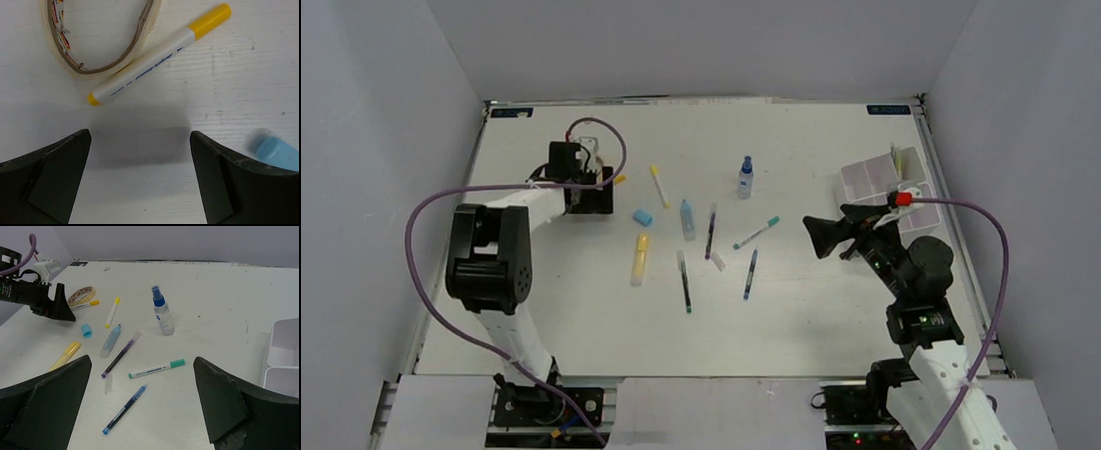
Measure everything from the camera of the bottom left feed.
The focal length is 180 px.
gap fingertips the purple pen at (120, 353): 294 mm
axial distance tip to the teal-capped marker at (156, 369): 115 mm
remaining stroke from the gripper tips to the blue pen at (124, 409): 37 mm
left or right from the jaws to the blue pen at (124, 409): left
